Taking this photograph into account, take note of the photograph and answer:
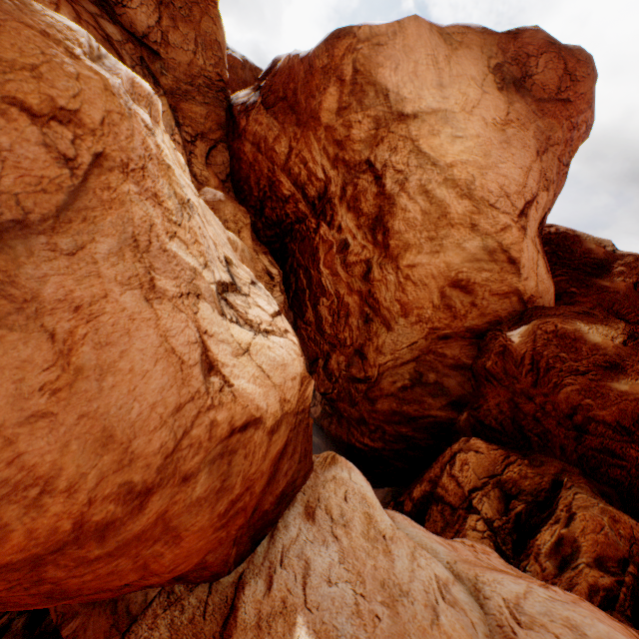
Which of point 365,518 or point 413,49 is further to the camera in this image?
point 413,49

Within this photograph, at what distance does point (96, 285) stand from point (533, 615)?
8375mm

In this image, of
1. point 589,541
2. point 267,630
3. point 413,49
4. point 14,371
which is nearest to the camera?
point 14,371

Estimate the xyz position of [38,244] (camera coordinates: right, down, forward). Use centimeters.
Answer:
(-348, -93, 395)

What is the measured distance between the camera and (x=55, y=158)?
4047mm

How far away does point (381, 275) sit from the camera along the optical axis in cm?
1514

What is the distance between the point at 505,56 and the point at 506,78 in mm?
1218

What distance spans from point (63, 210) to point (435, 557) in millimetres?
9079

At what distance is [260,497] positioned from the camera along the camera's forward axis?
677 cm

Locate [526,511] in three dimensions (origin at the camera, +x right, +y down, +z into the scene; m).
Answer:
(6.70, 6.21, 10.33)

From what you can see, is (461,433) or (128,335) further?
(461,433)

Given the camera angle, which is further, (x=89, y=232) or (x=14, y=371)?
(x=89, y=232)

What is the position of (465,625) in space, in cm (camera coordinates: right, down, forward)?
(241, 505, 527)

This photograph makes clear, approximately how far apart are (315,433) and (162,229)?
20022 millimetres

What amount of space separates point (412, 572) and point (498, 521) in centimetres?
582

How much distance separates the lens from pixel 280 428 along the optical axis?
6.67 m

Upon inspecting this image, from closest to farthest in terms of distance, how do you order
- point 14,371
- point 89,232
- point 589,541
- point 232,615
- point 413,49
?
1. point 14,371
2. point 89,232
3. point 232,615
4. point 589,541
5. point 413,49

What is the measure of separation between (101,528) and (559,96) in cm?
2423

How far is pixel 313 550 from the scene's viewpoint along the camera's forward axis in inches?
259

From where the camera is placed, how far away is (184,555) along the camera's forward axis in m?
5.35

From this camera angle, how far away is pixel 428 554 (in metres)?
6.37

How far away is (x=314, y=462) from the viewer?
852 centimetres

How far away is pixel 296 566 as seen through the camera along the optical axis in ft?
21.1
